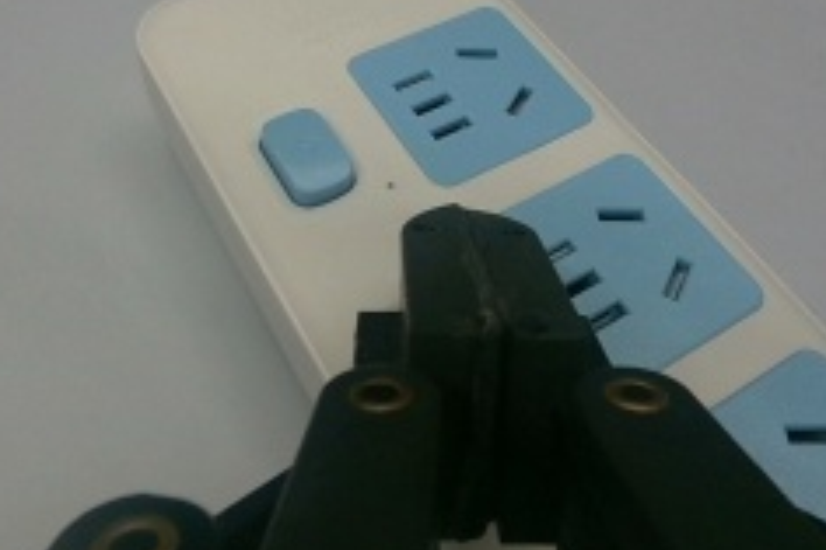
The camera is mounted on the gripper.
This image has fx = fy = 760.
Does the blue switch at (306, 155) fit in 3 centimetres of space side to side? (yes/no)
Yes.
